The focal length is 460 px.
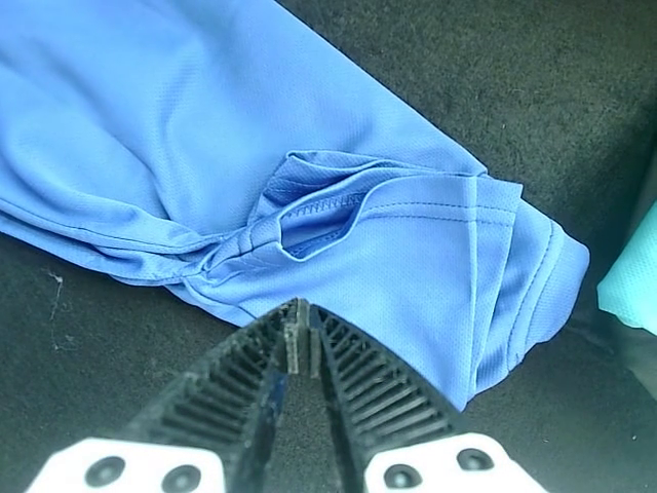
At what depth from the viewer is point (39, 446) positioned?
0.226 m

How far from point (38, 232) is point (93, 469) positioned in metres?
0.170

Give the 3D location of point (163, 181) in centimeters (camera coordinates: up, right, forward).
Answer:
(2.7, -7.3, 21.4)

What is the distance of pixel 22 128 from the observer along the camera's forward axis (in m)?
0.204

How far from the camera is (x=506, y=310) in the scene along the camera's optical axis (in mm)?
217

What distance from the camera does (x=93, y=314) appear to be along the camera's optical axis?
0.222 metres

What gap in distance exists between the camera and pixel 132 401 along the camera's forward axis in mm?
227

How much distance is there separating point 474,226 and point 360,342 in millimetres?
115

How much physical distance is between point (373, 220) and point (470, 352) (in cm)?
7.5

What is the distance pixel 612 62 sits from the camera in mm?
232

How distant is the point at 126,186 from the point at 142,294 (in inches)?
2.02

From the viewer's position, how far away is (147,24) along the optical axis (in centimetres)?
21.1

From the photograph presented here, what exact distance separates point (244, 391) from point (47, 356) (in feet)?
0.570

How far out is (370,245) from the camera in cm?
20.3

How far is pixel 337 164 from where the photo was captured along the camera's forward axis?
206mm

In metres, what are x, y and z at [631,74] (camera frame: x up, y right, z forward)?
(0.083, 0.154, 0.233)

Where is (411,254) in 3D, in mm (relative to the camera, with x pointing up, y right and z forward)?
(-6, 39, 205)

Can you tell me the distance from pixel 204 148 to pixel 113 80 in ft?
0.160
